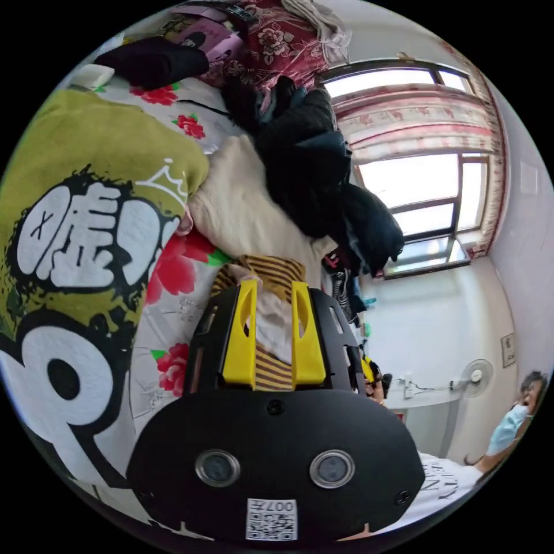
Q1. Tell me the distance from the camera to the spot at pixel (309,362). Reply in plain English.
A1. From the lens, the spot at pixel (309,362) is about 2.7 inches away.

Q2. Which is closer to the camera if you compare the spot at pixel (351,243) and the spot at pixel (168,333)? Reply in plain English.
A2. For the spot at pixel (351,243) versus the spot at pixel (168,333), closer to the camera is the spot at pixel (168,333).

Q3. Compared with the spot at pixel (358,163), is the spot at pixel (416,344) closer to the camera?
A3. no

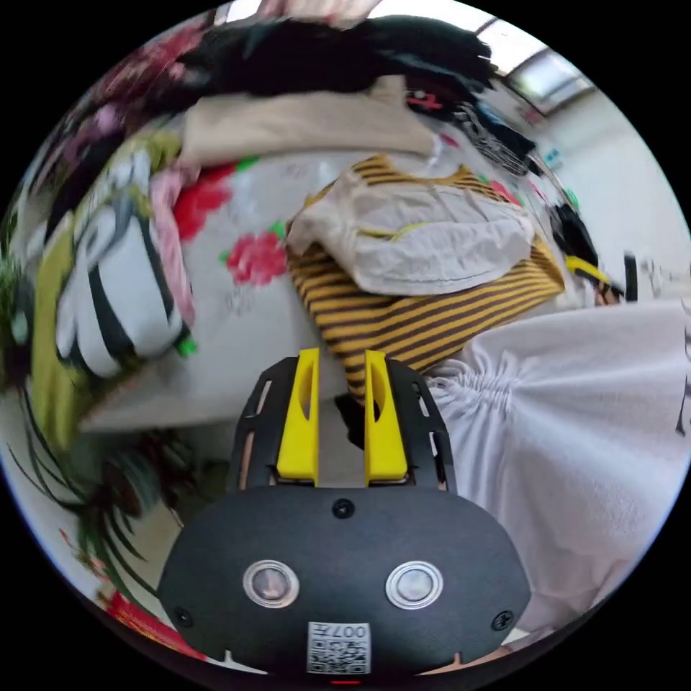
Q4. Tell me the distance from the camera to the spot at pixel (279,188). Reply in plain English.
A4. From the lens, the spot at pixel (279,188) is about 8.9 inches away.

Q5. Which is closer to the camera if you compare the spot at pixel (189,460) and the spot at pixel (294,254)? Reply in plain English.
A5. For the spot at pixel (189,460) versus the spot at pixel (294,254), closer to the camera is the spot at pixel (294,254).

Q6. Compared with the spot at pixel (208,216), is the spot at pixel (211,461) closer to the camera?
A6. no

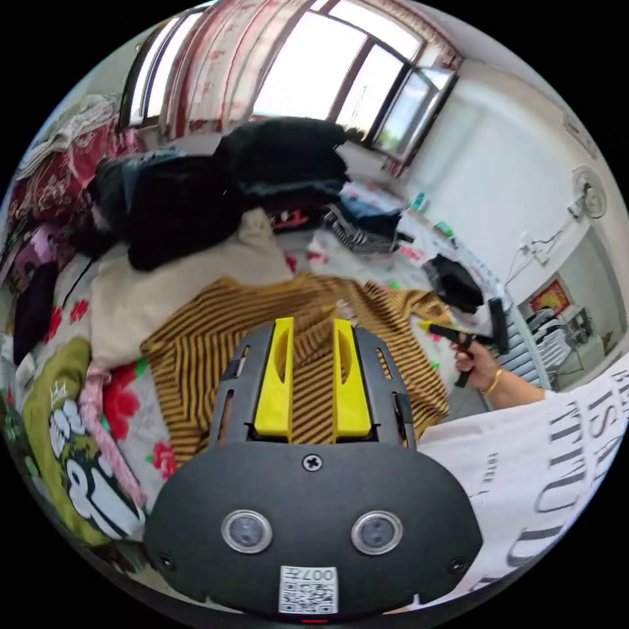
Q7. Tell me the distance from the camera to the spot at pixel (290,207). Reply in plain English.
A7. From the lens, the spot at pixel (290,207) is about 21.4 inches away.

Q8. Which is closer to the camera if you compare the spot at pixel (445,380) and the spot at pixel (381,234)? Reply in plain English.
A8. For the spot at pixel (445,380) versus the spot at pixel (381,234), closer to the camera is the spot at pixel (445,380).

Q9. Compared with the spot at pixel (253,404), is the spot at pixel (426,349) closer to the camera?
A9. no

